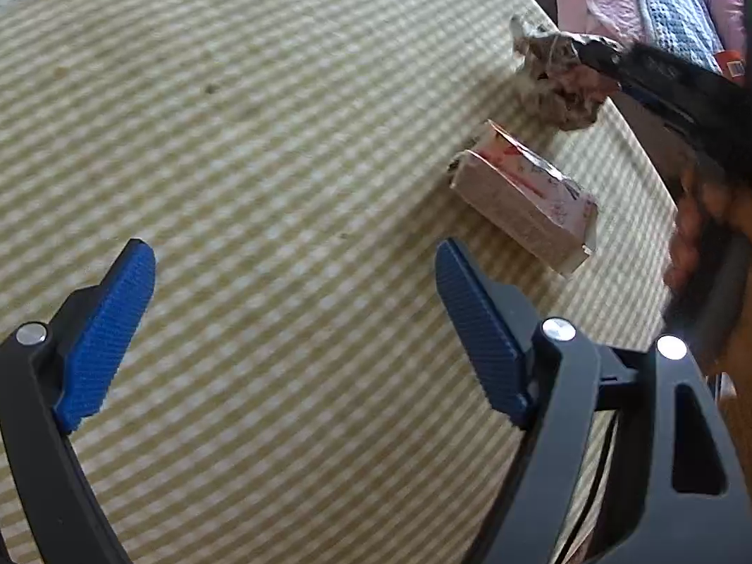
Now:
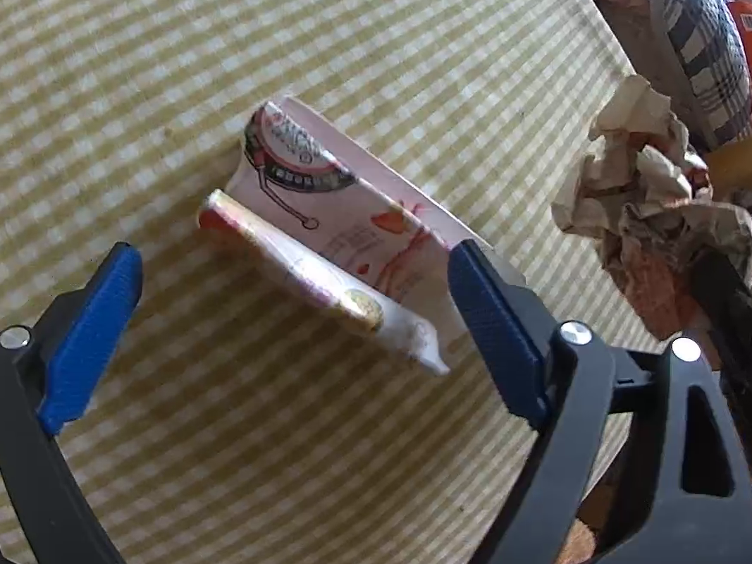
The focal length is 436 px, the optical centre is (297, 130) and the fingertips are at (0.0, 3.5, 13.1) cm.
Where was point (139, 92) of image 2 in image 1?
[319, 207]
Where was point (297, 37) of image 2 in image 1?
[415, 157]
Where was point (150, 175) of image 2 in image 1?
[336, 267]
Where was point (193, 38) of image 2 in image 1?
[347, 163]
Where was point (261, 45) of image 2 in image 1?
[393, 165]
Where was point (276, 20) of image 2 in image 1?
[400, 145]
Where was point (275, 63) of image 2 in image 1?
[405, 178]
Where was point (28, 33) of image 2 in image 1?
[220, 161]
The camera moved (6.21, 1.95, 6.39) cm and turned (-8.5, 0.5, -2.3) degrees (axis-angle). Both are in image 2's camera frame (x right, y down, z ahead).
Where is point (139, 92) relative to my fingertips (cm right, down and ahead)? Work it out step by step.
Same point in image 1: (319, 207)
Lens distortion: small
Corrected for the turn = (319, 207) rotated by (8.5, -0.5, 2.3) degrees = (313, 142)
Disparity in x = 313 - 139 = 174 px
Pixels from centre = 313 - 297 = 16 px
Depth = (focal length · move right - pixels from centre · move ahead) / disparity = (436 · 6.21 - 16 · 6.39) / 174 = (2707.56 - 102.24) / 174 = 2605.32 / 174 = 15.0 cm
Right of the camera ≈ -5.7 cm
Down from the camera ≈ -1.4 cm
From the fingertips = (right, down, depth) - fingertips = (-5.7, -1.4, 15.0) - (0.0, 3.5, 13.1) = (-5.7, -4.9, 1.9) cm
Would closing now pinch that exact spot? no
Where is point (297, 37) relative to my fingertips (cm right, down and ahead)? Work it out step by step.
Same point in image 1: (415, 157)
Lens distortion: small
Corrected for the turn = (415, 157) rotated by (8.5, -0.5, 2.3) degrees = (411, 97)
Disparity in x = 411 - 297 = 114 px
Pixels from centre = 411 - 297 = 114 px
Depth = (focal length · move right - pixels from centre · move ahead) / disparity = (436 · 6.21 - 114 · 6.39) / 114 = (2707.56 - 728.46) / 114 = 1979.1 / 114 = 17.4 cm
Right of the camera = (x - centre x) · depth / focal length = (297 - 297) · 17.4 / 436 = 0.0 cm
Down from the camera = (y - centre y) · depth / focal length = (37 - 130) · 17.4 / 436 = -3.7 cm
From the fingertips = (right, down, depth) - fingertips = (0.0, -3.7, 17.4) - (0.0, 3.5, 13.1) = (0.0, -7.2, 4.3) cm
Would closing now pinch that exact spot? no
